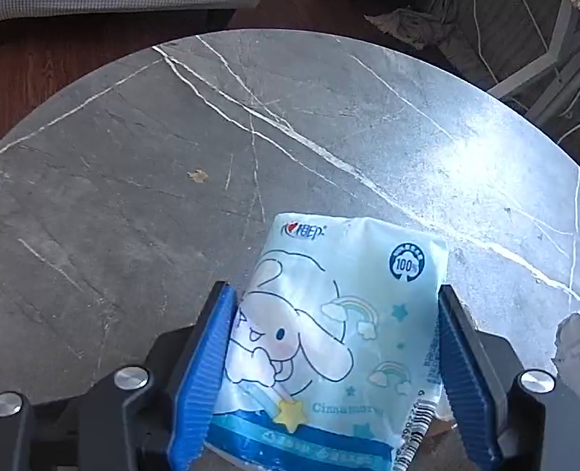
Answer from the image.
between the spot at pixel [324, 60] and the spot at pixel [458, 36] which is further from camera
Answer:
The spot at pixel [458, 36]
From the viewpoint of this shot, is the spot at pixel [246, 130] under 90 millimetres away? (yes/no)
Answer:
No
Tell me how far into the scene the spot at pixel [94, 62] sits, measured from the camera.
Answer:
Around 885 millimetres
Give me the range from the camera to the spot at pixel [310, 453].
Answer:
Around 99 millimetres
